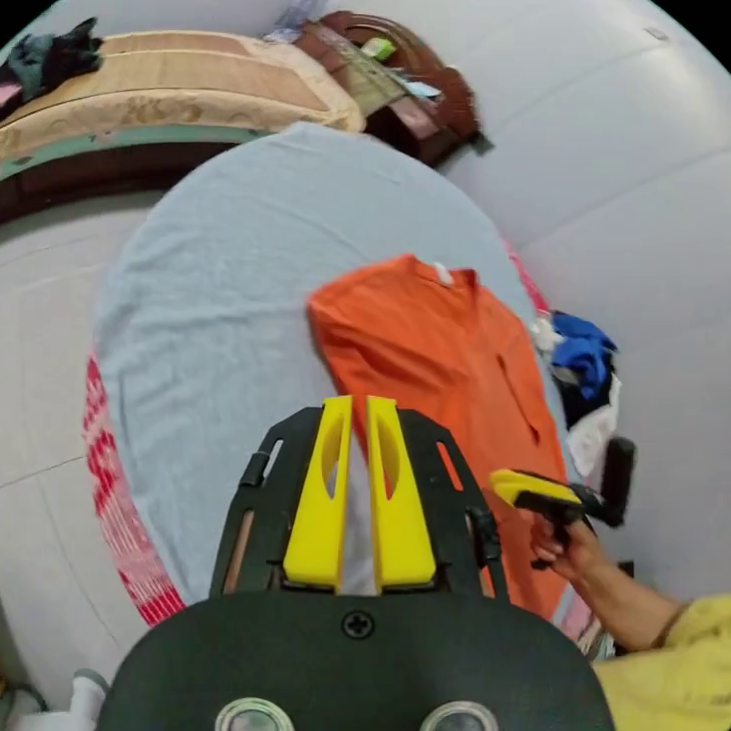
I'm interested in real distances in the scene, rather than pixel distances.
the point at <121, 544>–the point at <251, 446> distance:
13.5 cm
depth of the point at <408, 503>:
7.4 cm
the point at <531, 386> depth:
60.2 cm
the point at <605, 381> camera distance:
70.3 cm
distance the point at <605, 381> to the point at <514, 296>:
40.7 cm
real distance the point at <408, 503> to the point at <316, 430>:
4.3 cm
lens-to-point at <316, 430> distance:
10.0 cm
